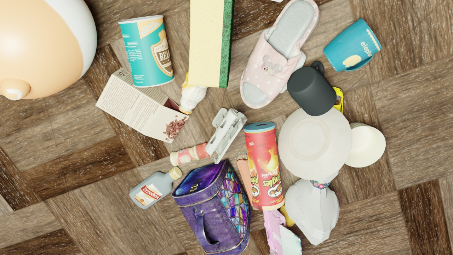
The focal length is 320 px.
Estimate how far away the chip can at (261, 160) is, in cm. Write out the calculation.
Edges: (259, 122), (269, 210)
True size parallel to the image plane ~ 22.9 cm
Size in the image = sqrt((269 - 259)**2 + (210 - 122)**2) = 89 px
Depth = focal length * true size / size in the image = 320 * 22.9 / 89 = 82.3 cm
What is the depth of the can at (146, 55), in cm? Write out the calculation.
Edges: (141, 17), (153, 86)
True size parallel to the image plane ~ 16.2 cm
Size in the image = sqrt((153 - 141)**2 + (86 - 17)**2) = 70 px
Depth = focal length * true size / size in the image = 320 * 16.2 / 70 = 74.1 cm
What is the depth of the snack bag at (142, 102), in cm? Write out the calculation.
Edges: (106, 84), (179, 131)
True size parallel to the image plane ~ 22.0 cm
Size in the image = sqrt((179 - 106)**2 + (131 - 84)**2) = 87 px
Depth = focal length * true size / size in the image = 320 * 22.0 / 87 = 80.9 cm
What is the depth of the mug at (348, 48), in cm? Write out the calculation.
Edges: (331, 65), (374, 33)
True size parallel to the image plane ~ 12.1 cm
Size in the image = sqrt((374 - 331)**2 + (65 - 33)**2) = 54 px
Depth = focal length * true size / size in the image = 320 * 12.1 / 54 = 71.7 cm
